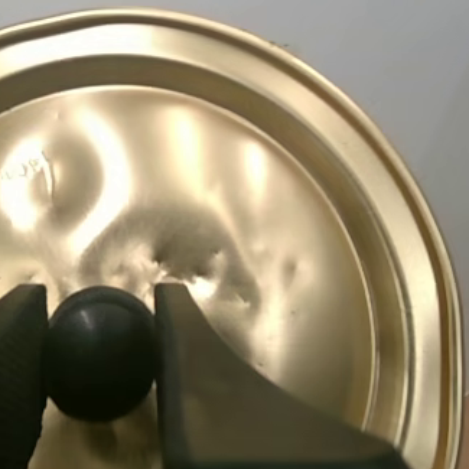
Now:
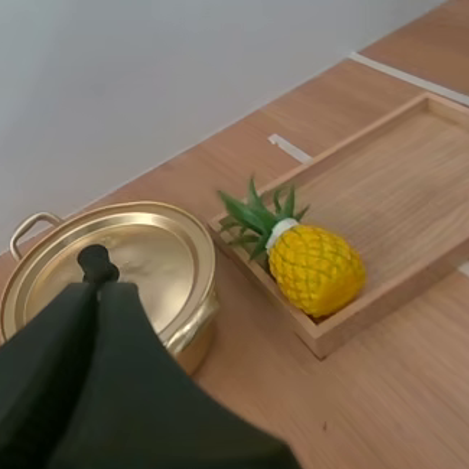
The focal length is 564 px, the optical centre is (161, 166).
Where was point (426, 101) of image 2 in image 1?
out of view
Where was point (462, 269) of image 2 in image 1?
out of view
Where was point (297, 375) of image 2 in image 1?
out of view
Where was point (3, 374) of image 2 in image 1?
on the gripper
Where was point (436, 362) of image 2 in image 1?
out of view
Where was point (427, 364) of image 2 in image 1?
out of view
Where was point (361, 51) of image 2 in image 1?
out of view
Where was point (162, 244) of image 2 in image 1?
out of view
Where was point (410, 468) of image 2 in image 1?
out of view
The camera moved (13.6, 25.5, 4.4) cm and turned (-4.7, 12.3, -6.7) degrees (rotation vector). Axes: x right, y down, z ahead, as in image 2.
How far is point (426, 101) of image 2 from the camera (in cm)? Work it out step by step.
Match in image 1: out of view, so can't triangulate
Depth by eye ≈ 55.0 cm
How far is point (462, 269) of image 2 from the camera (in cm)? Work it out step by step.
Match in image 1: out of view, so can't triangulate
Depth by eye ≈ 41.5 cm
